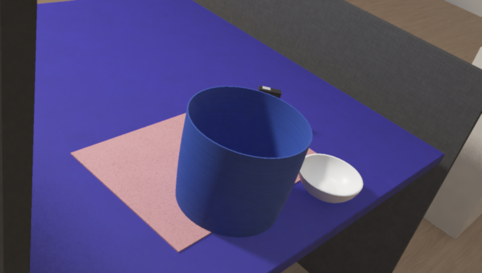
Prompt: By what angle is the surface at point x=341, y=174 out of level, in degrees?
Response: 55

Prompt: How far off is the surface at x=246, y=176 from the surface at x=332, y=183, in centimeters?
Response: 31.1

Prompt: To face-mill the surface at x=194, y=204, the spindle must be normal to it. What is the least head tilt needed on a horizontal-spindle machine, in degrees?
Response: 5

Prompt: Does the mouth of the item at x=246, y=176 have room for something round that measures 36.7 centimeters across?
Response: No

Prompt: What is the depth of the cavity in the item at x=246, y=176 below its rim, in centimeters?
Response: 16.6

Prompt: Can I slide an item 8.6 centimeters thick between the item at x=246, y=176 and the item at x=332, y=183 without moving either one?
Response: No

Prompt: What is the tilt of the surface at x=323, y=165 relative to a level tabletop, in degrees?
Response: 59

